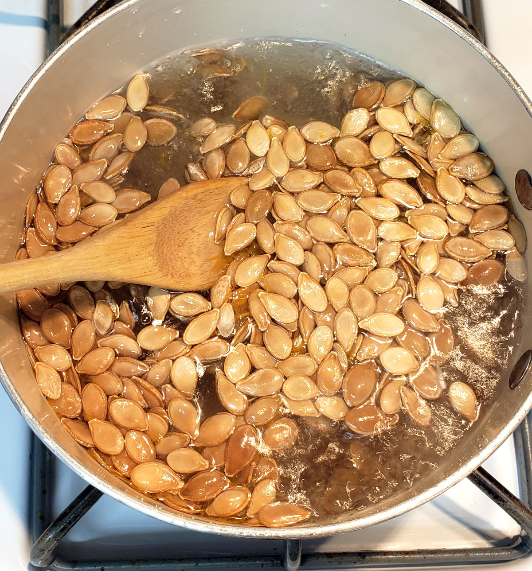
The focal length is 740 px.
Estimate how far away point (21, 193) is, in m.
0.287
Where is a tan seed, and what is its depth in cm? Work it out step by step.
Position in the image: (369, 420)
Opposite edges: (345, 418), (396, 422)
Size in pixels = √((396 - 345)² + (422 - 418)²) = 51 px
Physical size ≈ 1.9 cm
Distance from the camera = focal length × physical size / size in pixels = 740 × 1.9 / 51 = 27.6 cm
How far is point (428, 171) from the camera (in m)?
0.299
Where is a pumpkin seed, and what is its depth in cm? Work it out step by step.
Position in the image: (282, 514)
Opposite edges: (257, 515), (310, 513)
Size in pixels = √((310 - 257)² + (515 - 513)²) = 53 px
Physical size ≈ 1.9 cm
Distance from the camera = focal length × physical size / size in pixels = 740 × 1.9 / 53 = 26.5 cm
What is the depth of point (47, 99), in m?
0.279
